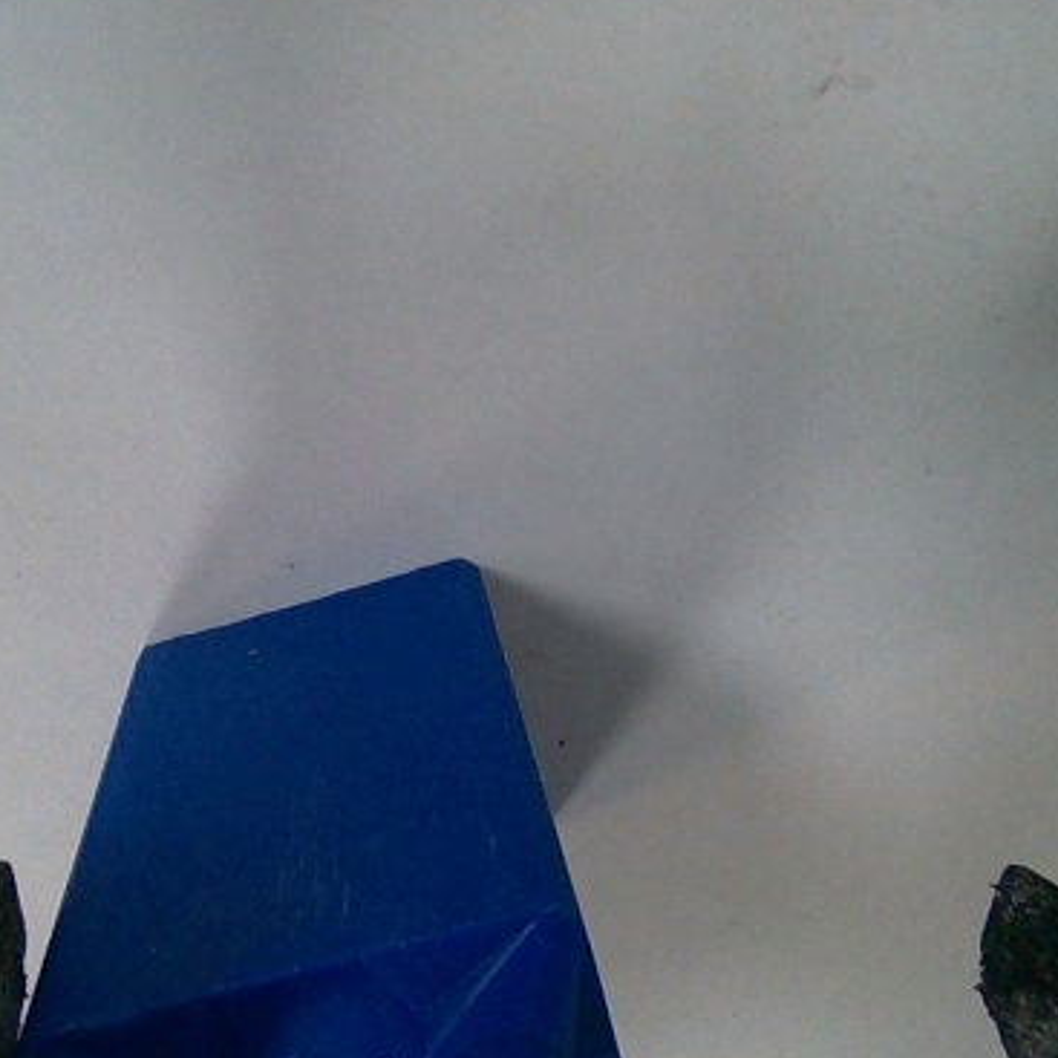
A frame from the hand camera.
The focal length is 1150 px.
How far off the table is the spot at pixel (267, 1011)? ~0.070 m
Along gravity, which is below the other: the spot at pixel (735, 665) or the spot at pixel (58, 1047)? the spot at pixel (735, 665)
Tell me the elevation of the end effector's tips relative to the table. ~0.055 m
